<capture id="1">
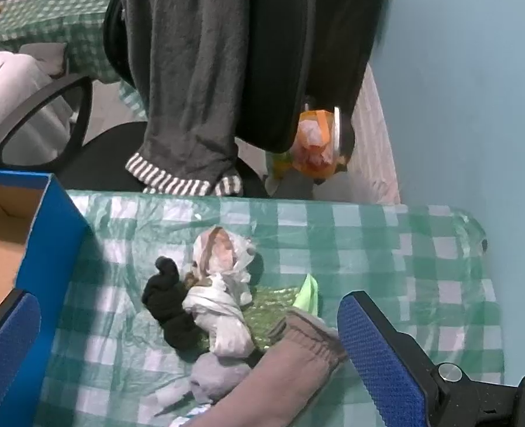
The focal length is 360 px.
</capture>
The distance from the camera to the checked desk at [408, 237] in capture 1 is 44.4 centimetres.
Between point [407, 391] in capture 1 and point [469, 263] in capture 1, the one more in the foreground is point [407, 391] in capture 1.
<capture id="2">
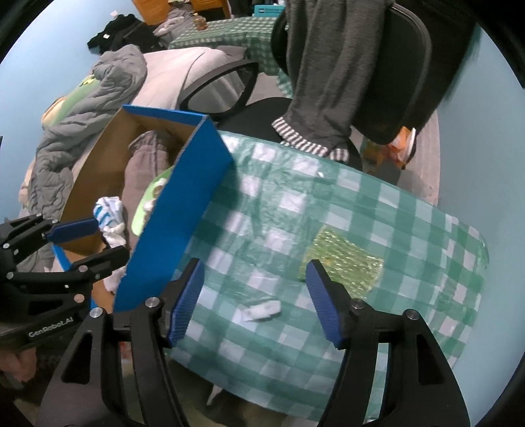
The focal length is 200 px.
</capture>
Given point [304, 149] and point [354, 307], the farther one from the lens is point [304, 149].
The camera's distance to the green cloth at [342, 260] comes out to 24.2 centimetres.
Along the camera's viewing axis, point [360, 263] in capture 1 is 42.3 centimetres out.
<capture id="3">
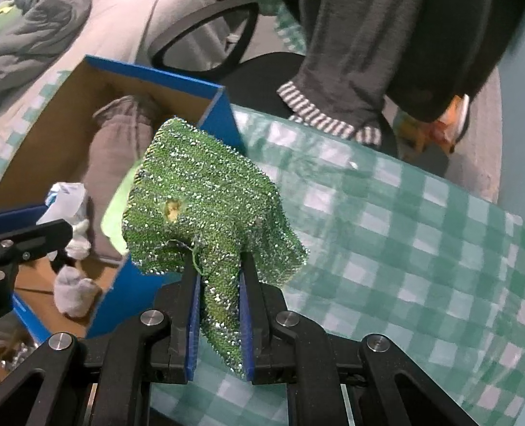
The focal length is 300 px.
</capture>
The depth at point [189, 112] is 33.6 centimetres.
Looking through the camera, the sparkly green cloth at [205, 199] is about 11.9 centimetres away.
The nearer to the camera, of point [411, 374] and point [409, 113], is point [411, 374].
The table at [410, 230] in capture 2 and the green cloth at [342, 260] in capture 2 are 12.8 centimetres apart.
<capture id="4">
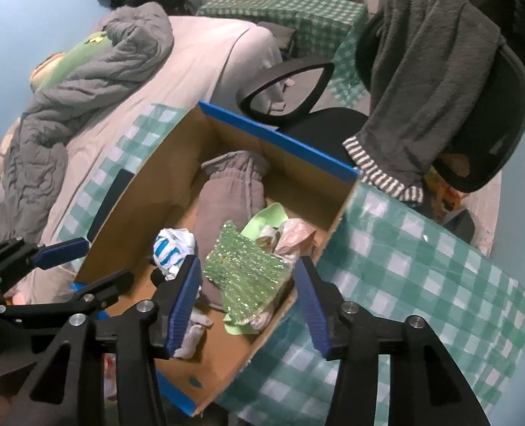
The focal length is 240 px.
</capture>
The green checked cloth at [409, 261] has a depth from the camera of 29.0 centimetres.
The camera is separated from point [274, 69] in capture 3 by 67.9 centimetres.
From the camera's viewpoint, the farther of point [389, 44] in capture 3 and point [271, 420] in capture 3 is point [389, 44] in capture 3.
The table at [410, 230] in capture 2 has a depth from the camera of 24.0 centimetres.
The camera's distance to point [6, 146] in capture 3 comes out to 41.7 centimetres.
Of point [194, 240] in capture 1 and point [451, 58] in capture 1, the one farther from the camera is point [451, 58] in capture 1.
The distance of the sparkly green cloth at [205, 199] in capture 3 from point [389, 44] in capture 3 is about 51.5 centimetres.
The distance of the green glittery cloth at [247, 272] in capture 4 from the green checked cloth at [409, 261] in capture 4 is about 23.4 centimetres.
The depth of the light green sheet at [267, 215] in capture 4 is 30.8 centimetres.
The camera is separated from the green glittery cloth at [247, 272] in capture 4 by 24.1 centimetres.
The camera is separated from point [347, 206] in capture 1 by 46.0 centimetres.
